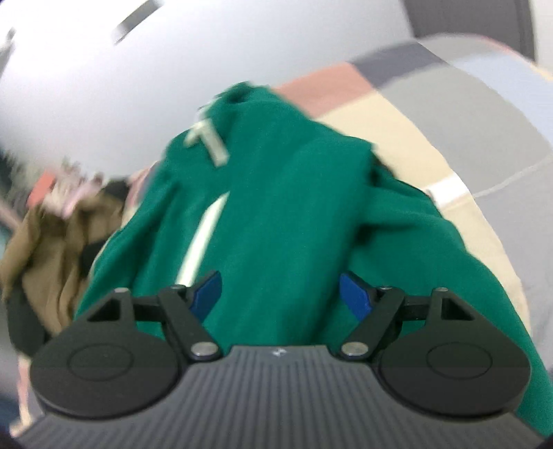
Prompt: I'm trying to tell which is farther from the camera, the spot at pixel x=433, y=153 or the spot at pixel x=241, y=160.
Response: the spot at pixel x=241, y=160

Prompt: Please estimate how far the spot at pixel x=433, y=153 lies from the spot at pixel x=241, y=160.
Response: 10.3 inches

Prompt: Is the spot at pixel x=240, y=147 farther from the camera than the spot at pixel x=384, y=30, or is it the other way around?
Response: the spot at pixel x=384, y=30

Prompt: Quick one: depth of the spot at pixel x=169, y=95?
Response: 53.7 inches

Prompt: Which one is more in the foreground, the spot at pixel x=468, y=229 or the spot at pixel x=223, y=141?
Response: the spot at pixel x=468, y=229

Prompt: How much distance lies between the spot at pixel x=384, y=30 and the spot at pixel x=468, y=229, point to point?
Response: 62.7 inches

